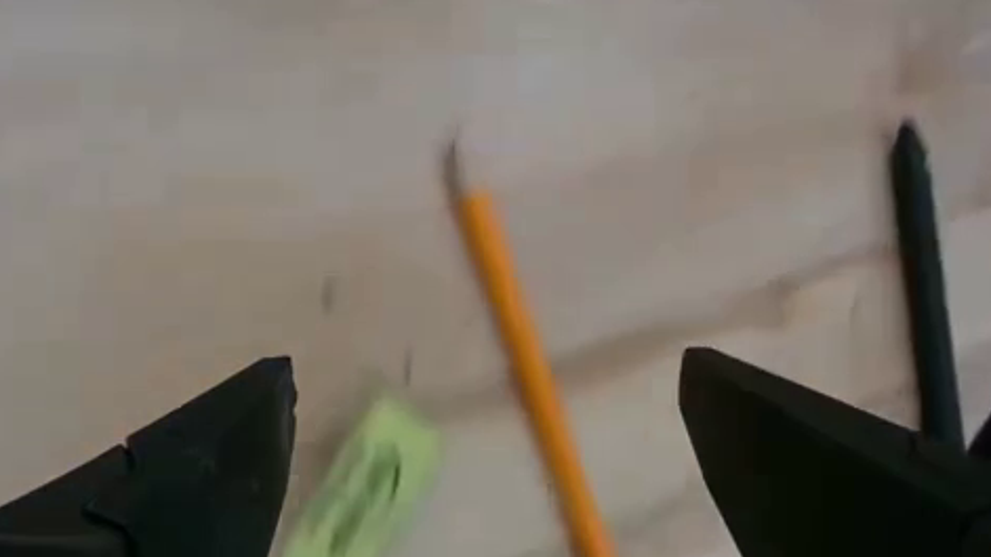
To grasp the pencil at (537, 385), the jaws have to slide right.
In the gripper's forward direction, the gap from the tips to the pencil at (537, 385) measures 5.7 cm.
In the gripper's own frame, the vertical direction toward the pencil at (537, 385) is down.
